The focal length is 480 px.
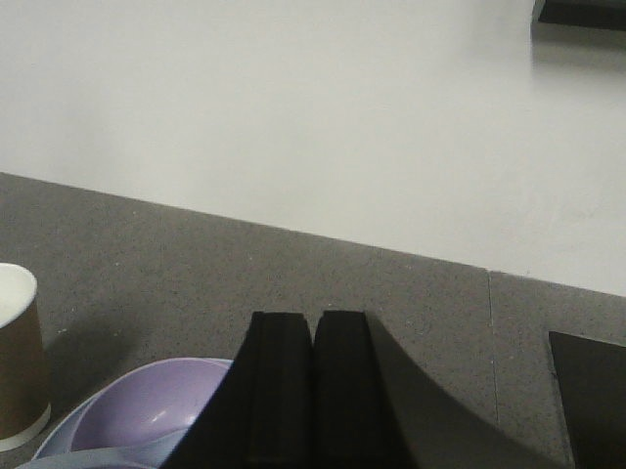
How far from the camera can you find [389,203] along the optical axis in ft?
2.097

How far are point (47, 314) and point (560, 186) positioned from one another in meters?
0.593

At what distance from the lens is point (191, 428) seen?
0.241 feet

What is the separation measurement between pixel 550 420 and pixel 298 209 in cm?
38.9

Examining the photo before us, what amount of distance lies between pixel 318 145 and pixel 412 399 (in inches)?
22.15

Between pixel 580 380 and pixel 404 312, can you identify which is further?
pixel 404 312

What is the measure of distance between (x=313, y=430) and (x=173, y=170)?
2.214ft

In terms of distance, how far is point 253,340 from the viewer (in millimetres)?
99

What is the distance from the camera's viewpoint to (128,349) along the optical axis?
19.20 inches

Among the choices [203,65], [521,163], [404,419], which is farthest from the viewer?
[203,65]

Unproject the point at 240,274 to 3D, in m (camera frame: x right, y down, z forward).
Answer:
(-0.090, 0.068, 0.606)

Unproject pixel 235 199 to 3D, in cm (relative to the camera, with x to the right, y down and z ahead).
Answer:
(-11.2, -3.0, 70.5)

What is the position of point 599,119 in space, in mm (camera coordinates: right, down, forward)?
(307, -108, 522)

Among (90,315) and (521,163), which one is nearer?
(90,315)

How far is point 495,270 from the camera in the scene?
25.34 inches

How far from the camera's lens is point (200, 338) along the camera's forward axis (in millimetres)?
507

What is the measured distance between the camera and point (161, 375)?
1.303ft

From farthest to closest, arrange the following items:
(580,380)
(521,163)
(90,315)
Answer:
(521,163), (90,315), (580,380)

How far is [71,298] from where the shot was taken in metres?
0.549

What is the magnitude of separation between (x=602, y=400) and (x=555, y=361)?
0.055 meters

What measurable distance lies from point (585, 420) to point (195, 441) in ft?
1.568

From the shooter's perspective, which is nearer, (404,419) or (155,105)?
(404,419)

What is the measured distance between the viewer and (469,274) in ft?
2.082
